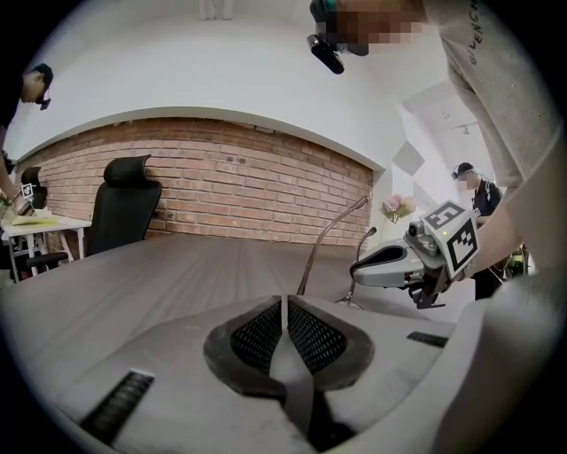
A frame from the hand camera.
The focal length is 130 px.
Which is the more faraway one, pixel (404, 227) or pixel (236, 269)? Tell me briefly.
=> Between pixel (404, 227) and pixel (236, 269), the greater distance from the camera belongs to pixel (404, 227).
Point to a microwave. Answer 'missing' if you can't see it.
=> missing
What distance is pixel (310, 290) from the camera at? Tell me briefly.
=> From the lens, pixel (310, 290) is about 10.0 inches away.
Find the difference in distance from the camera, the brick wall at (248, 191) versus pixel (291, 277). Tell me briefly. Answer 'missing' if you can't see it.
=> From the camera, the brick wall at (248, 191) is more distant than pixel (291, 277) by 17.0 inches.
